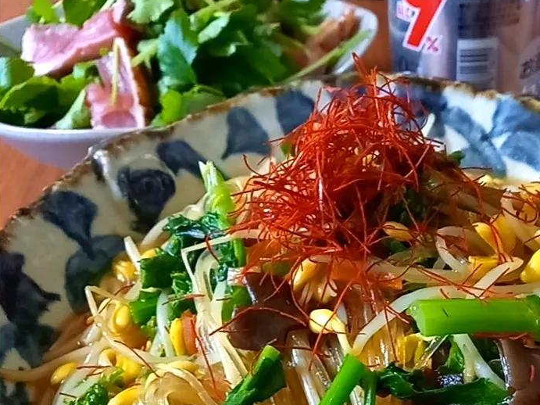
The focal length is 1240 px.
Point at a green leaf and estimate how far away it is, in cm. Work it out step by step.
Position in the image: (442, 396)
Endpoints: (378, 381), (506, 403)
Size in the image = sqrt((506 - 378)**2 + (403 - 381)**2) = 130 px
True size ~ 3.9 cm
Depth = focal length * true size / size in the image = 1240 * 3.9 / 130 = 37.2 cm
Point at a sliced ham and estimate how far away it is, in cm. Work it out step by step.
Position in the image: (73, 41)
Endpoints: (23, 59), (124, 23)
Size in the image = sqrt((124 - 23)**2 + (59 - 23)**2) = 107 px
True size ~ 4.9 cm
Depth = focal length * true size / size in the image = 1240 * 4.9 / 107 = 56.8 cm
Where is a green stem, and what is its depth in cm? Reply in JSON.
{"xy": [509, 319], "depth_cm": 37.0}
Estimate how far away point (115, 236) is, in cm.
45.2
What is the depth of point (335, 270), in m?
0.392
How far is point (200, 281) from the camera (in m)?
0.410
